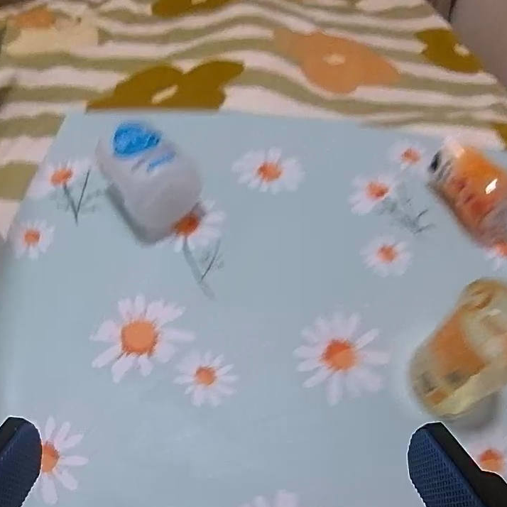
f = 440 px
Given a maximum jaw aperture of 100 mm, is the white bottle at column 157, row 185 too wide to be grasped between the jaws?
(1) Yes
(2) No
Answer: 2
Move the white bottle, not the camera: which way, horizontally, gets it centred in the image?
(1) right
(2) left
Answer: 1
What displacement of the blue label at column 133, row 137, in camera-frame left/right, up/down and forward/back, would make it coincide with the white bottle at column 157, row 185?
(1) 21 mm to the left, 42 mm up, 10 mm back
(2) 21 mm to the right, 42 mm up, 10 mm back
(3) 21 mm to the left, 42 mm down, 10 mm back
(4) 21 mm to the right, 42 mm down, 10 mm back
Answer: 4
